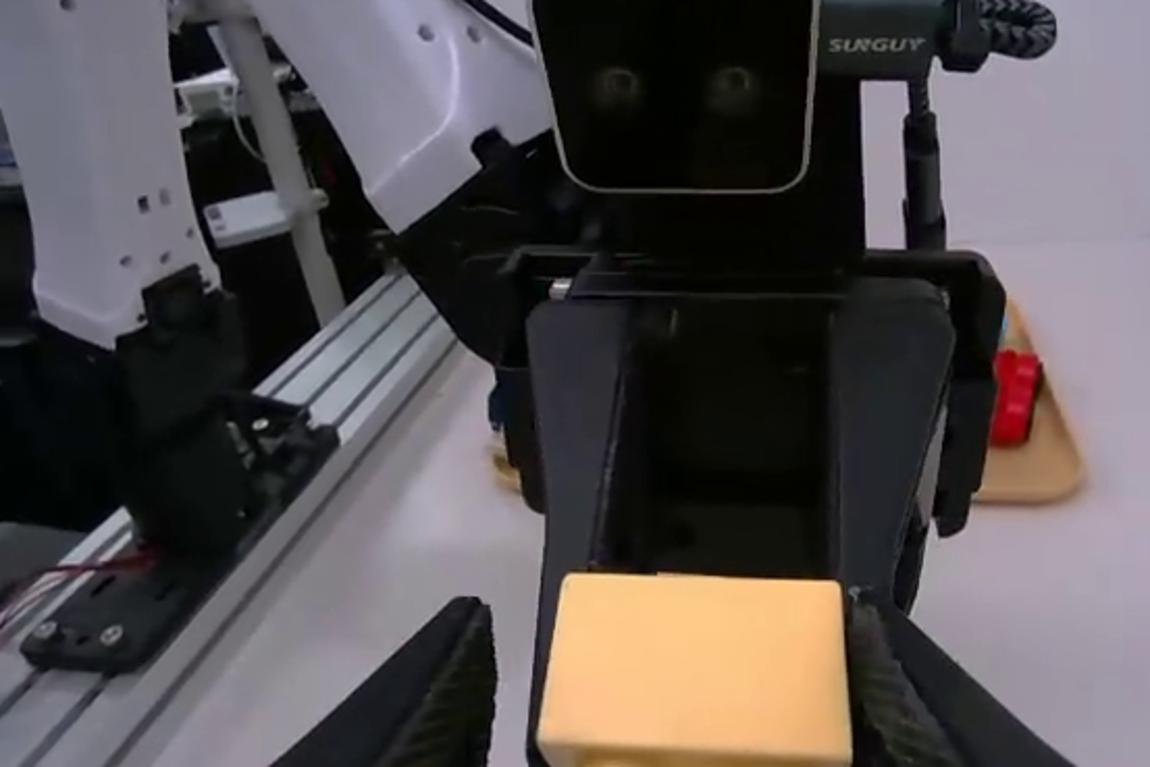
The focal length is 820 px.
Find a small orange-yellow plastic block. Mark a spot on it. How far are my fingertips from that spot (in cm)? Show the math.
Where the fingertips would meet: pixel (665, 638), depth ≈ 9.5 cm
Small orange-yellow plastic block: pixel (695, 713), depth ≈ 8.3 cm
Forward = object depth − fingertip depth = 8.3 − 9.5 = -1.2 cm
Right of the fingertips ≈ 0.3 cm
Down from the fingertips ≈ 0.3 cm
Distance = √(forward² + right² + down²) = √((-1.2)² + 0.3² + 0.3²) = 1.3 cm
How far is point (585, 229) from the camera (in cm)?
25.0
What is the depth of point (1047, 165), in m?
0.764
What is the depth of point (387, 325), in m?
0.739
